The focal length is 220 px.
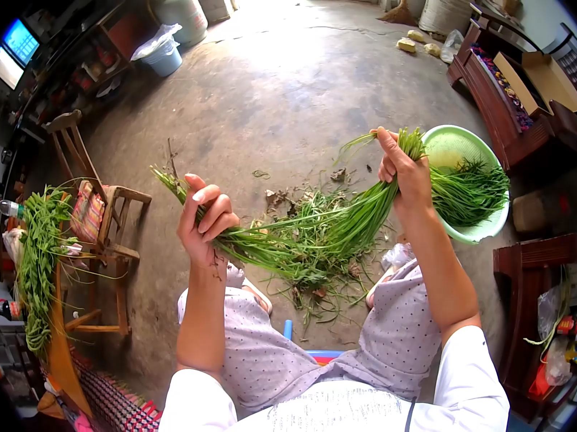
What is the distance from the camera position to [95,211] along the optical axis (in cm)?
71.3

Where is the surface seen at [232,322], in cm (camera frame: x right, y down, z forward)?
(-10.7, 20.2, 37.9)

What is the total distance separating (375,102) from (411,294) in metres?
0.94

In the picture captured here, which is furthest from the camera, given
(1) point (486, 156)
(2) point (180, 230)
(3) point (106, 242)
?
(3) point (106, 242)

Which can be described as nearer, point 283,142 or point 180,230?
point 180,230

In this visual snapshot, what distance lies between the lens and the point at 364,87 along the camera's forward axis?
3.137 ft

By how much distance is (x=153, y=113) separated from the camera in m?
1.12

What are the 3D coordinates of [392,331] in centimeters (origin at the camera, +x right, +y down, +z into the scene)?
(21.3, 24.0, 37.7)

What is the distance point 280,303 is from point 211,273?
57.7 cm

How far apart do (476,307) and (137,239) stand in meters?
1.31

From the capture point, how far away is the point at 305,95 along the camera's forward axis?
1.00 metres

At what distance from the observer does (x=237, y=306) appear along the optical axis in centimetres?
42.1

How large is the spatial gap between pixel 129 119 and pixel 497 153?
2.21 meters

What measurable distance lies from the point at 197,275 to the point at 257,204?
2.051 ft

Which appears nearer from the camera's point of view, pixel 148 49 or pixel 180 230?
pixel 180 230

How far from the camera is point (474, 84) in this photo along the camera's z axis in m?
0.69

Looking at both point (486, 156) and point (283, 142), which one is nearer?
point (486, 156)

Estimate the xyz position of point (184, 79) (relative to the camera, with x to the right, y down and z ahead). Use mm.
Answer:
(-700, -907, 1159)

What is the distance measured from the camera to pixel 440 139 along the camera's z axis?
506mm

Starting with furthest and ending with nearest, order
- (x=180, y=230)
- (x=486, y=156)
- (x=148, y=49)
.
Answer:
(x=148, y=49), (x=486, y=156), (x=180, y=230)

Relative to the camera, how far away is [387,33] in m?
1.04

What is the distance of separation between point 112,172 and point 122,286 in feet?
2.38

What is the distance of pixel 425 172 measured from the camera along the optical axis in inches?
9.57
